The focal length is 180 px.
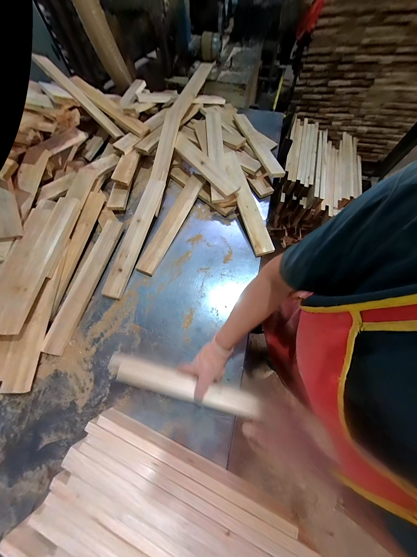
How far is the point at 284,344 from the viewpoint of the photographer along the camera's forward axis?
2.290 feet

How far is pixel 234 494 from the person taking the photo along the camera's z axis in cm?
38.0

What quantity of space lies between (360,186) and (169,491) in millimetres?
1627

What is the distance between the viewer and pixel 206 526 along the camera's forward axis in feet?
1.19

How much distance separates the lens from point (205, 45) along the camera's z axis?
1065mm

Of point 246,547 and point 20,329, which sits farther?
point 20,329

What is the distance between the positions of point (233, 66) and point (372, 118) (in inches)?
50.24

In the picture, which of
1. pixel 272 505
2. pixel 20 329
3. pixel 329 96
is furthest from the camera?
pixel 329 96

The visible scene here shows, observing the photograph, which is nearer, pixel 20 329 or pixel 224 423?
pixel 224 423

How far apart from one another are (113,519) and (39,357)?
0.45m

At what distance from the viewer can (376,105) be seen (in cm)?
141.5

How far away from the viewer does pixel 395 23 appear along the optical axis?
935 mm

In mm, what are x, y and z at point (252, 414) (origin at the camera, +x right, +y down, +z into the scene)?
(105, 327, 427)

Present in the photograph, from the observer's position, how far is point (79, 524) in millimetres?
368

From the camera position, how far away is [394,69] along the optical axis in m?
1.15

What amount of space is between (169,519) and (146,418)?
0.19 m

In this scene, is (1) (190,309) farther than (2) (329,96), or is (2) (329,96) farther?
(2) (329,96)

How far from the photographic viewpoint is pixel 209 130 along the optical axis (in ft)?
2.85

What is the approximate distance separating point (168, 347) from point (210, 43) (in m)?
1.67

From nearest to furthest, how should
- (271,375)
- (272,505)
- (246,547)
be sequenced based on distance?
(246,547), (272,505), (271,375)

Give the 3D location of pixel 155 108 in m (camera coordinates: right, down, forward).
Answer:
(-0.290, -0.921, 0.966)

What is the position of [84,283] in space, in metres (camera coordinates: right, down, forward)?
(-0.430, 0.017, 0.618)

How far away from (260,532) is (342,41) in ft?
7.53
